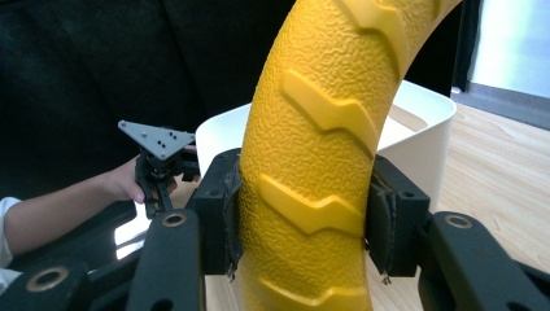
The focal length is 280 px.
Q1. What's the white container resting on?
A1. A light wood-look surface

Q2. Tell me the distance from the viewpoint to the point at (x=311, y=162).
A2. 7.4 cm

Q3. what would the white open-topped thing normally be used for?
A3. Holding or storing items

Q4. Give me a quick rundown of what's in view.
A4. A black gripper is holding a curved yellow object with a bumpy texture and raised zigzag ridges, right in front of the camera. Behind it is a white open container on a light wood surface. At left, a person's hand holds another black gripper device against a dark backdrop.

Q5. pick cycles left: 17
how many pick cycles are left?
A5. 17 cycles

